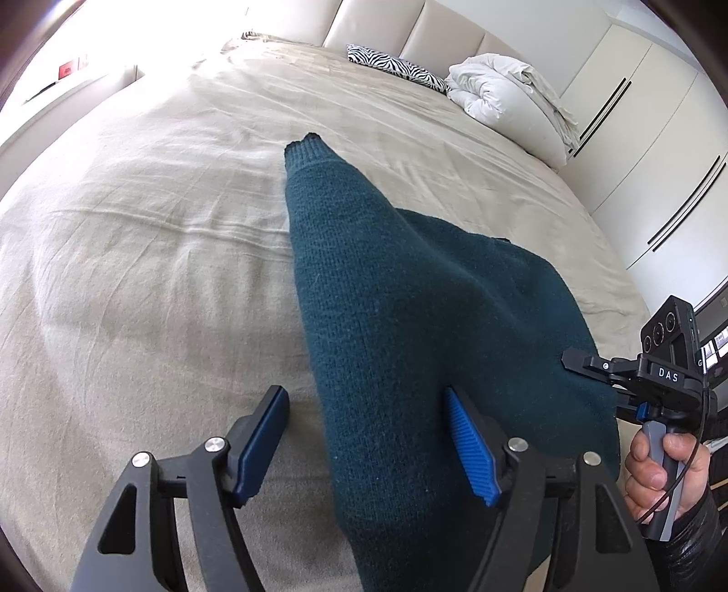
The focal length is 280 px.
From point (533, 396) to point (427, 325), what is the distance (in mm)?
94

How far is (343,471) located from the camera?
0.258 ft

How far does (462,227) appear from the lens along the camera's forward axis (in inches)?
11.17

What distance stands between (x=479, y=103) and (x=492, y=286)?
1213mm

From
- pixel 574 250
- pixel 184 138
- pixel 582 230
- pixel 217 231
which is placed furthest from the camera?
pixel 582 230

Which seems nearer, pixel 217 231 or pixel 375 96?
pixel 217 231

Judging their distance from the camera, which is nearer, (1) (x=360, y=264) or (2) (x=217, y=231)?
(1) (x=360, y=264)

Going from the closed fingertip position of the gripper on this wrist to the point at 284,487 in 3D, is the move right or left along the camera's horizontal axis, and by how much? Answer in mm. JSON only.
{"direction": "left", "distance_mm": 33}

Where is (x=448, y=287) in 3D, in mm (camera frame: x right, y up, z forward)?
(40, 13, 127)

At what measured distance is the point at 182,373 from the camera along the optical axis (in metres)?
0.10

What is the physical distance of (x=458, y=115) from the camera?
0.82 metres

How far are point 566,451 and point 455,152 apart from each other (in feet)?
1.58

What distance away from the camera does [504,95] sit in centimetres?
77.8

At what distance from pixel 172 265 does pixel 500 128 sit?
1.29 meters

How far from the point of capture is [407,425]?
84mm

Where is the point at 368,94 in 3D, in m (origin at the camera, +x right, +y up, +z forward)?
(0.011, 0.507, 0.494)

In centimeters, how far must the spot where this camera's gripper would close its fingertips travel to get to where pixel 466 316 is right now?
6.2

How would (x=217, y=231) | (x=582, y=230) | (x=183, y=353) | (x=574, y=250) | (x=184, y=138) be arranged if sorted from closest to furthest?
(x=183, y=353) < (x=217, y=231) < (x=184, y=138) < (x=574, y=250) < (x=582, y=230)

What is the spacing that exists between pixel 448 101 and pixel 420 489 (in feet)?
4.85

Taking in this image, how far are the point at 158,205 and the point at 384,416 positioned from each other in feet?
0.61

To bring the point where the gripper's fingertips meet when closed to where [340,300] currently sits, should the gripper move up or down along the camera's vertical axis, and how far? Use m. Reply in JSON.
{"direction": "up", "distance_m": 0.040}

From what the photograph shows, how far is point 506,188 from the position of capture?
1.439ft

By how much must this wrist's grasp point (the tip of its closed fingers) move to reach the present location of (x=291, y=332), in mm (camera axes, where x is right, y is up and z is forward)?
(-35, 26, 4)

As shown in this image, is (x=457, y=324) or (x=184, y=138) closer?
(x=457, y=324)

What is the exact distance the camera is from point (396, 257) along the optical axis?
11.6cm

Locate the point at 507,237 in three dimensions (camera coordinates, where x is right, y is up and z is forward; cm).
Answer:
(18.9, 10.3, 32.3)

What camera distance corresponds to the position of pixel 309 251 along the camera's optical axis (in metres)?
0.12
